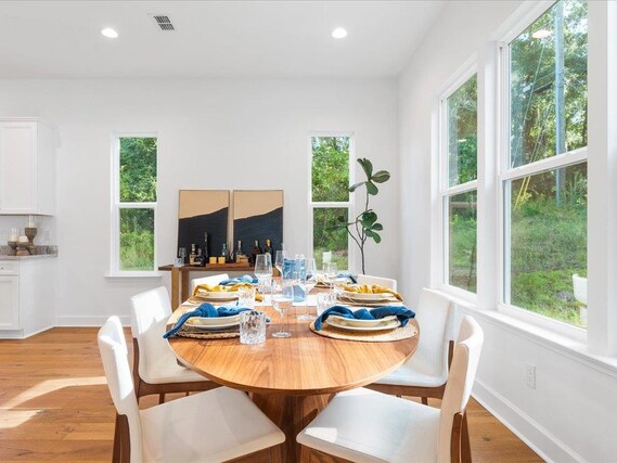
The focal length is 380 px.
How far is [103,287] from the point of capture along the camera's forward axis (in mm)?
4736

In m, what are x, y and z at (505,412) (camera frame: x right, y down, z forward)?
(1.22, 1.13, 2.41)

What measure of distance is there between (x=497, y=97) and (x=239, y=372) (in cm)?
265

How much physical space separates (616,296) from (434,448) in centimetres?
110

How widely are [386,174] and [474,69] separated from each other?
141cm

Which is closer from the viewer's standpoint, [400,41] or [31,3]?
[31,3]

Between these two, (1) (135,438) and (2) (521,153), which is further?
(2) (521,153)

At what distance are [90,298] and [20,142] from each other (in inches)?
80.5

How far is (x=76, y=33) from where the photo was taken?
3.69 m

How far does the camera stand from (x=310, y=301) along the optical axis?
2.04 metres

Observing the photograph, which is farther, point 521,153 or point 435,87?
point 435,87

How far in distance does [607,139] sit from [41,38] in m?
4.78

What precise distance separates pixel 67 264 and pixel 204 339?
14.2ft

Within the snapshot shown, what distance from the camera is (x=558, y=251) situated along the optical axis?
214 centimetres

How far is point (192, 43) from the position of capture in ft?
12.9

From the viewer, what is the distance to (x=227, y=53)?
415cm

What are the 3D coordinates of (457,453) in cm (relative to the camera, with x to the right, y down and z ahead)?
(42, 64, 110)

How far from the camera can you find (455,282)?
11.5ft

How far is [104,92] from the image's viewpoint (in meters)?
4.74

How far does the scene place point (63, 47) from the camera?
395cm

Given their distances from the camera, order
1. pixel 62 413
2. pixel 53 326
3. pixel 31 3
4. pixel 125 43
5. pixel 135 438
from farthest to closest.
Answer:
pixel 53 326
pixel 125 43
pixel 31 3
pixel 62 413
pixel 135 438

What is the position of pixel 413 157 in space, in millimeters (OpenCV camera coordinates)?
(1176, -828, 4311)

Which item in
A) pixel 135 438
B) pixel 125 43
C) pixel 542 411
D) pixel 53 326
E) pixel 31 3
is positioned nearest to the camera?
pixel 135 438
